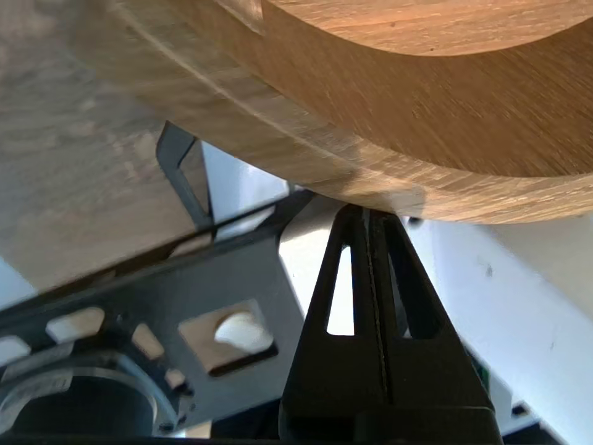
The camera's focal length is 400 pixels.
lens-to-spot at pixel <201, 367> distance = 29.9 cm.
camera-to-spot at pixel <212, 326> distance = 28.2 cm.
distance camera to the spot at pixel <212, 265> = 25.1 cm.
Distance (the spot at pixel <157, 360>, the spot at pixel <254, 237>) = 12.0 cm.
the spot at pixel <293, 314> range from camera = 28.0 cm.
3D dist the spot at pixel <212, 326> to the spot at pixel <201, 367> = 4.1 cm.
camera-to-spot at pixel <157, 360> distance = 28.8 cm.
